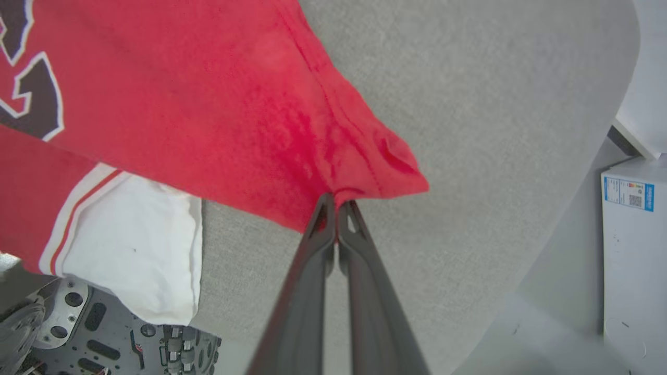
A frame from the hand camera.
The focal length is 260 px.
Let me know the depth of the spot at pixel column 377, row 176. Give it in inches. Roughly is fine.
7
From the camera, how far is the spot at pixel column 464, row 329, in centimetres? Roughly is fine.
25
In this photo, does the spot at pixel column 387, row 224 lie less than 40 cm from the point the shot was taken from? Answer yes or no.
Yes.
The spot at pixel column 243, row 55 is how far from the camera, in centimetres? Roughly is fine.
17
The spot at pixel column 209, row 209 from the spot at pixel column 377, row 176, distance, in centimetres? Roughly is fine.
13
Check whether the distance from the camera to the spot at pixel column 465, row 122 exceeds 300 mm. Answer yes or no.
No.
